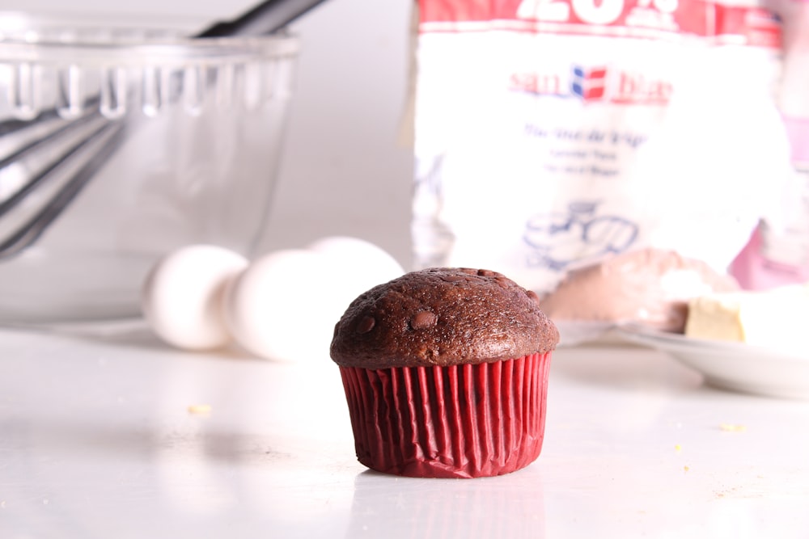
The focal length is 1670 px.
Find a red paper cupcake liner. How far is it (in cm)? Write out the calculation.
Location: (450, 416)
Endpoints: (351, 423), (544, 411)
Span in pixels = sqrt((544 - 351)**2 + (423 - 411)**2) = 193 px
Actual span ~ 6.1 cm
Distance = focal length * actual span / span in pixels = 1670 * 6.1 / 193 = 52.8 cm
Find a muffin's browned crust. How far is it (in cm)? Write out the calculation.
Location: (442, 321)
Endpoints: (334, 329), (543, 314)
Span in pixels = sqrt((543 - 334)**2 + (329 - 314)**2) = 210 px
Actual span ~ 6.6 cm
Distance = focal length * actual span / span in pixels = 1670 * 6.6 / 210 = 52.5 cm
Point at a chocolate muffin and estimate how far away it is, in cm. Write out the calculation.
Location: (446, 374)
Endpoints: (331, 351), (546, 393)
Span in pixels = sqrt((546 - 331)**2 + (393 - 351)**2) = 219 px
Actual span ~ 7.0 cm
Distance = focal length * actual span / span in pixels = 1670 * 7.0 / 219 = 53.4 cm
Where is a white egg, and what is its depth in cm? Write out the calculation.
Location: (282, 306)
Endpoints: (268, 358), (299, 249)
Span in pixels = sqrt((299 - 268)**2 + (358 - 249)**2) = 113 px
Actual span ~ 4.8 cm
Distance = focal length * actual span / span in pixels = 1670 * 4.8 / 113 = 70.9 cm
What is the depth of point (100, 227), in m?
0.817
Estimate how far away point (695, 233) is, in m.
0.758
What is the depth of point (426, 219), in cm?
75.0
